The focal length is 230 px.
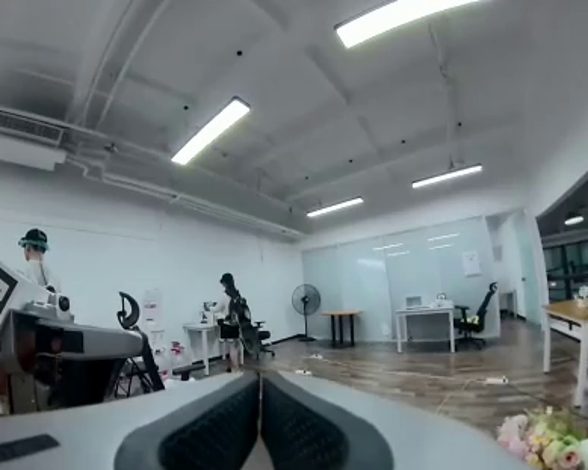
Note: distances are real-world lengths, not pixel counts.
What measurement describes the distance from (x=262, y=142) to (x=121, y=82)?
233.2 cm

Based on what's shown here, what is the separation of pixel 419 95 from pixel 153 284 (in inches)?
188.98

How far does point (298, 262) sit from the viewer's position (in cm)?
622.4

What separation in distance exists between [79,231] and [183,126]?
2.18m

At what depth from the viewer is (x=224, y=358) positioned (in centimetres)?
353.4

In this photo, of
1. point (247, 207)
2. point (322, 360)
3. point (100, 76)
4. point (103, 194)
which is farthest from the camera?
point (247, 207)

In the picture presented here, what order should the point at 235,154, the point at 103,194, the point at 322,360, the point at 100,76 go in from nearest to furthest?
the point at 100,76 → the point at 103,194 → the point at 322,360 → the point at 235,154

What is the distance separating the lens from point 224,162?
4.22 meters

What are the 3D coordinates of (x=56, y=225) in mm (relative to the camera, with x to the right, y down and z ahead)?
(-3103, -219, 2083)

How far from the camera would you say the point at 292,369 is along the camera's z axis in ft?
10.40

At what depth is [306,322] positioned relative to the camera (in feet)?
18.12

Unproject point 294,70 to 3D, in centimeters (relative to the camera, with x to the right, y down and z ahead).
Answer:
(5.1, -204.8, 256.9)

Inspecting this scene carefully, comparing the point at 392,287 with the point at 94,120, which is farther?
the point at 392,287

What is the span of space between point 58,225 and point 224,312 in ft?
9.29

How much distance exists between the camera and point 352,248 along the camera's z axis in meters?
5.38

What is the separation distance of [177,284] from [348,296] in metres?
3.70

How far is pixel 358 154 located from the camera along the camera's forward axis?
4.38 m

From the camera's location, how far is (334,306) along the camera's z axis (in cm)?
528.0

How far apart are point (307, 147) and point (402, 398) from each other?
4000 mm

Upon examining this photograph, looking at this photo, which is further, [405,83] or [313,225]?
[313,225]

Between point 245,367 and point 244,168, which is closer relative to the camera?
point 245,367

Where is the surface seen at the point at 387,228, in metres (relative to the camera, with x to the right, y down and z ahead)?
(2.078, -0.156, 4.991)

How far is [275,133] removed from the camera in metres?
3.68
